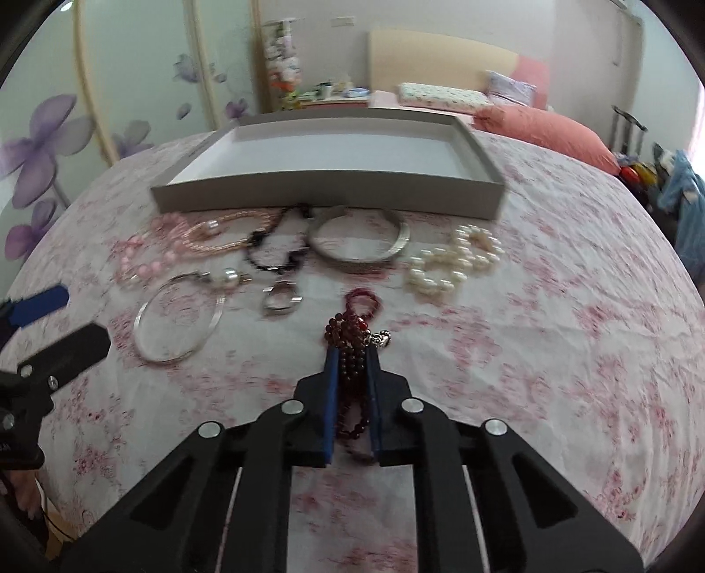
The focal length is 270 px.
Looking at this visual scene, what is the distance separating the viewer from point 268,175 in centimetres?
19.0

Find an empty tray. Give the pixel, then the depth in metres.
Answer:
(335, 198), 0.204 metres

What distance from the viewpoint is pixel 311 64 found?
5.300 ft

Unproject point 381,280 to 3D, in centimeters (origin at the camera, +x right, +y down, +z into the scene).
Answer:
(1.8, -0.3, 16.4)

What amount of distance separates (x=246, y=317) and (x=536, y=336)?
17.1cm

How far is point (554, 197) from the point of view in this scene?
9.20 inches

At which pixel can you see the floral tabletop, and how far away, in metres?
(551,352), 0.124 metres

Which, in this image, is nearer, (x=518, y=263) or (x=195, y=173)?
(x=518, y=263)

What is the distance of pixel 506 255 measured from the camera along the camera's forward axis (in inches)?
6.91

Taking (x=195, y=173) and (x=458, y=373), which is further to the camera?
(x=195, y=173)

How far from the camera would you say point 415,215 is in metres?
0.205

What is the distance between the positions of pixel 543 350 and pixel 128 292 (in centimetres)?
29.7

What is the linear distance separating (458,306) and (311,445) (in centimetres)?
11.6

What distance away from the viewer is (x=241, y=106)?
1510 millimetres

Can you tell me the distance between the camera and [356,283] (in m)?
0.163

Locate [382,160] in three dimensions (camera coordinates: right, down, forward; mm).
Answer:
(32, -135, 269)

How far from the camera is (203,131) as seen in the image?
4.002 ft

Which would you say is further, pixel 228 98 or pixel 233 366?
pixel 228 98

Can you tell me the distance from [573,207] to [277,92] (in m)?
2.270
